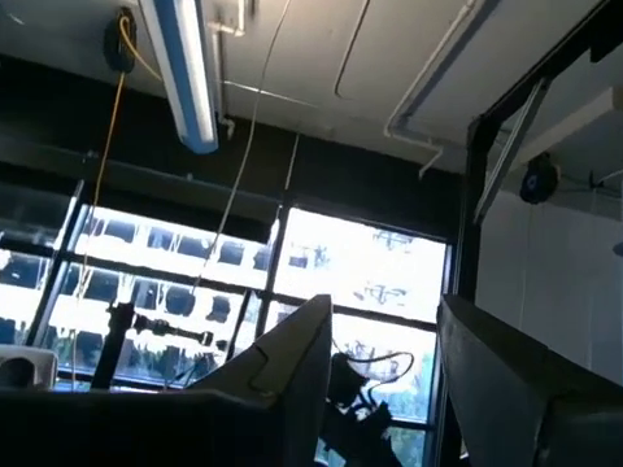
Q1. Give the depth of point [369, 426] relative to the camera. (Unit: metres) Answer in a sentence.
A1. Relative to the camera, point [369, 426] sits at a depth of 0.68 meters.

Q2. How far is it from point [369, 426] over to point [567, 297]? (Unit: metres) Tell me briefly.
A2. Straight-line distance, point [369, 426] to point [567, 297]: 3.42 meters.

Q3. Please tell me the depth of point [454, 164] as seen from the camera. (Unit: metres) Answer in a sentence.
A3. Looking through the camera, point [454, 164] is about 3.85 meters away.

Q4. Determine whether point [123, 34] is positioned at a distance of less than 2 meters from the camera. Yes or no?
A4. No.

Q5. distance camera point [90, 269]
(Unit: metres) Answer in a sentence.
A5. Point [90, 269] appears at a camera distance of 3.37 meters.

